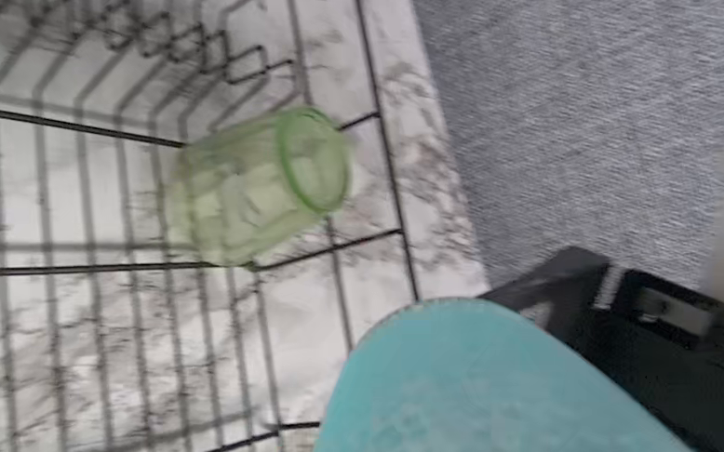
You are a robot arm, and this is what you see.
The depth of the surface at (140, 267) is 37.6 cm.
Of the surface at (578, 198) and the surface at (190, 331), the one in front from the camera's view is the surface at (190, 331).
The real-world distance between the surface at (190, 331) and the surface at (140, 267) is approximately 5.4 cm.
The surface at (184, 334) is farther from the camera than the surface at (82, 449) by 7.4 cm.
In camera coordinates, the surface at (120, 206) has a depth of 38.0 cm.
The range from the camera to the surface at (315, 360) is 49.6 cm.
